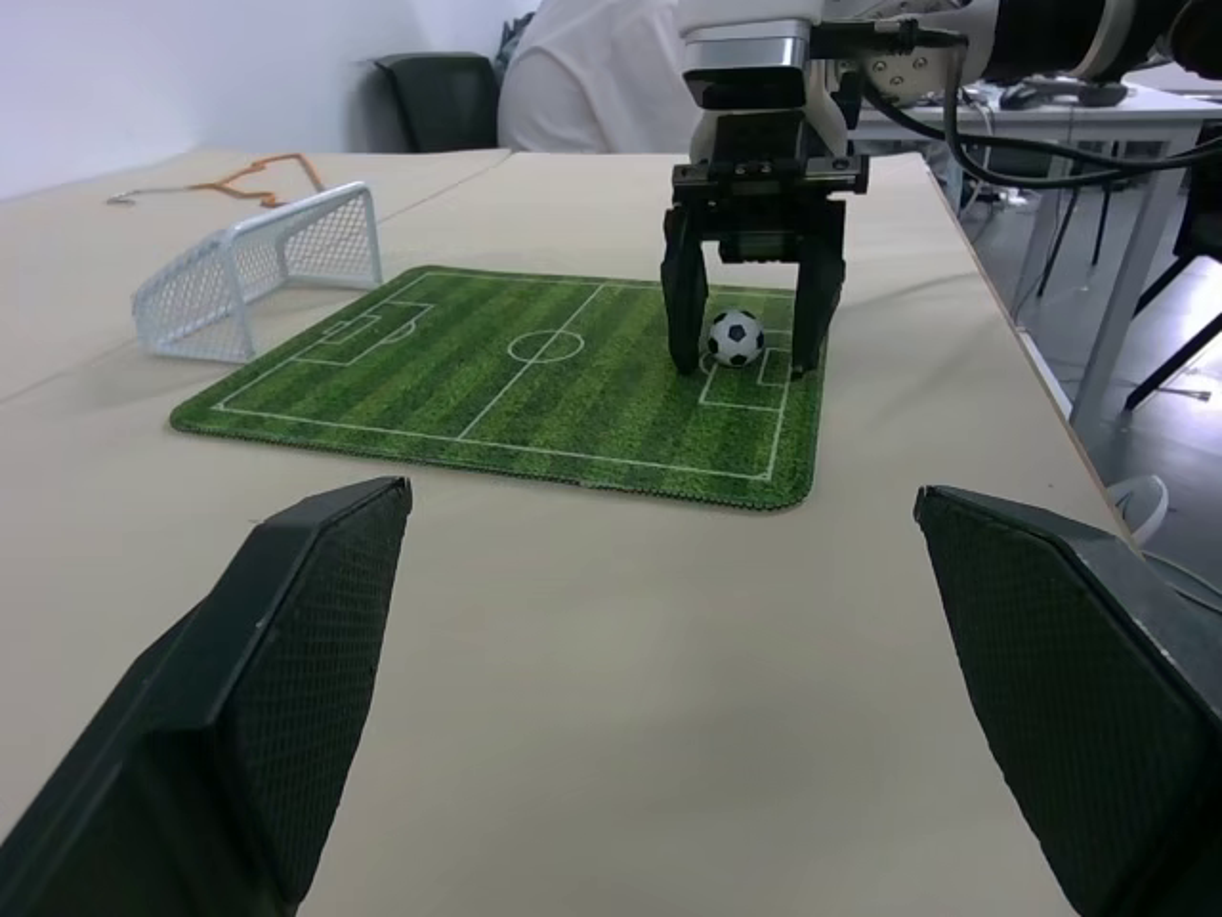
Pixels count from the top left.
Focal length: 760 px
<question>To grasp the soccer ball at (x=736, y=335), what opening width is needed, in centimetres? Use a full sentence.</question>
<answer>The physical width of the soccer ball at (x=736, y=335) comes out to 2 centimetres.</answer>
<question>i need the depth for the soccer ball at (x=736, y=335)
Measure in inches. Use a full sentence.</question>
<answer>Along the camera's viewing axis, the soccer ball at (x=736, y=335) is 12 inches out.</answer>
